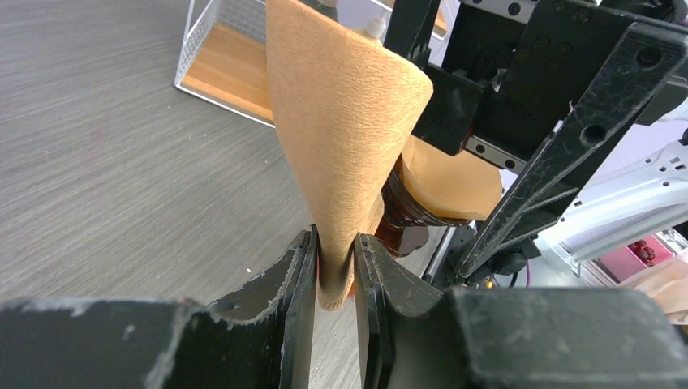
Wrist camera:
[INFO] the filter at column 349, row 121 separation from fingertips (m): 0.06
